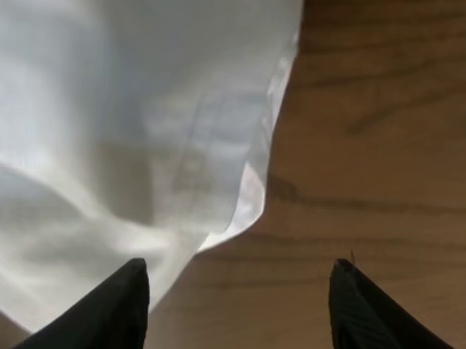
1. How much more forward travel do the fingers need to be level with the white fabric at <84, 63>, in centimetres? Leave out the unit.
3.4
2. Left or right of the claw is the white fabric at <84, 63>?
left
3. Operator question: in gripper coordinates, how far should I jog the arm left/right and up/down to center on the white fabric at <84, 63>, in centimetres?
left by 4.4, up by 5.0
